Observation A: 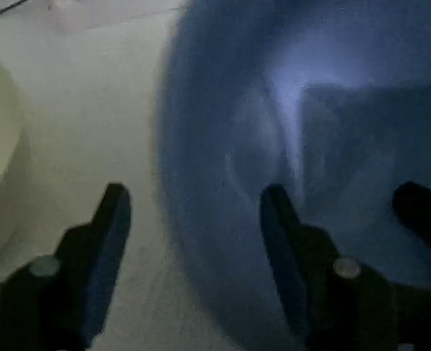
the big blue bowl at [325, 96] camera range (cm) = 18
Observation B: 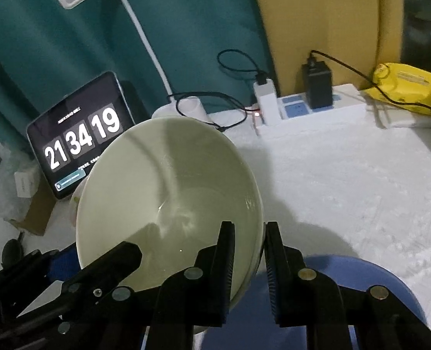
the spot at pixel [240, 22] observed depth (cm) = 32
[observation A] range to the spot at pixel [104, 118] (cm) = 22
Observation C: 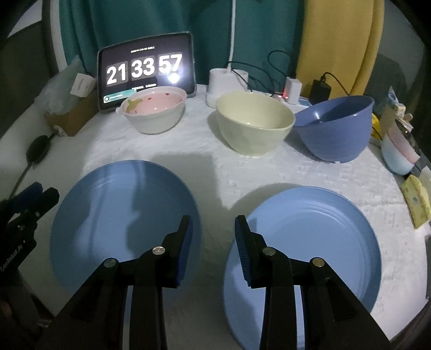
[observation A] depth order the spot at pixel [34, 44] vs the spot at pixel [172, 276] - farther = spot at pixel [34, 44]
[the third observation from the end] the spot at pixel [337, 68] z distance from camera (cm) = 18
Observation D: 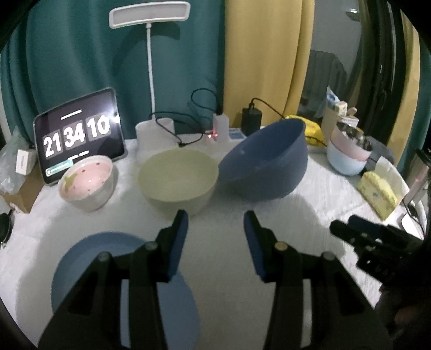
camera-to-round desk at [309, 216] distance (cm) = 25
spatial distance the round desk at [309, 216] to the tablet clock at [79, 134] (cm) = 51
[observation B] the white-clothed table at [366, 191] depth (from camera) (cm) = 25
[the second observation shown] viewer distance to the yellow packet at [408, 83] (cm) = 25
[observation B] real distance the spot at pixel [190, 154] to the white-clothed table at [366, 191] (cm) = 23
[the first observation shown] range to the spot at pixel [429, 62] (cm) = 16
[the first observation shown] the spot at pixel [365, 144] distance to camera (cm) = 19
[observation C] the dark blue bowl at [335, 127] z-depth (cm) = 16
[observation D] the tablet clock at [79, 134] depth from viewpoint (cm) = 28
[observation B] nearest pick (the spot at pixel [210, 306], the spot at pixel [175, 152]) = spot at pixel [210, 306]
